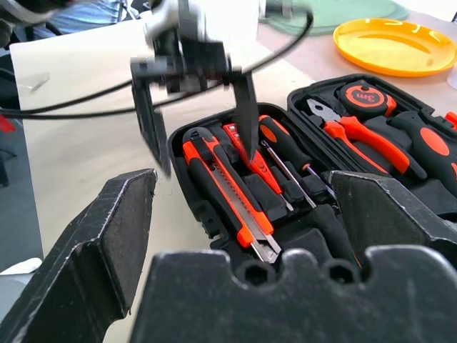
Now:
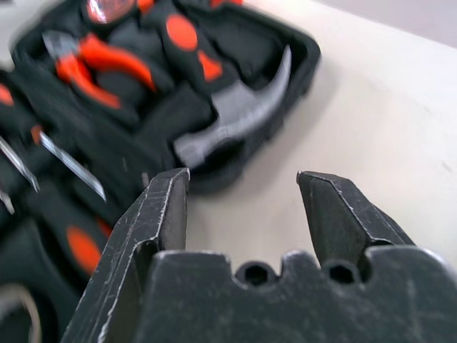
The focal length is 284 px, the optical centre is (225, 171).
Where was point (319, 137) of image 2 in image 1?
out of view
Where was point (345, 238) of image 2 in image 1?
on the gripper
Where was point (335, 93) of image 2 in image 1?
out of view
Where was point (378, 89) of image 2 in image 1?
out of view
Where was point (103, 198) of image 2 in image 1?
hidden
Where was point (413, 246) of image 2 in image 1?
on the gripper
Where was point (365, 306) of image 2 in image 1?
on the gripper
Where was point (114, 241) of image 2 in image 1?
on the gripper
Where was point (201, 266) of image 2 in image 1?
on the gripper
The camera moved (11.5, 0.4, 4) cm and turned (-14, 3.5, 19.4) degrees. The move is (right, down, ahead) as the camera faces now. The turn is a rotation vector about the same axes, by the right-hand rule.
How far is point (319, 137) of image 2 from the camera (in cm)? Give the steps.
In image 1: out of view, so can't triangulate
Depth ~ 19.1 cm
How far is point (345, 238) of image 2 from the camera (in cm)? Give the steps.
In image 1: it moves with the camera, so can't triangulate
Depth ~ 7.2 cm
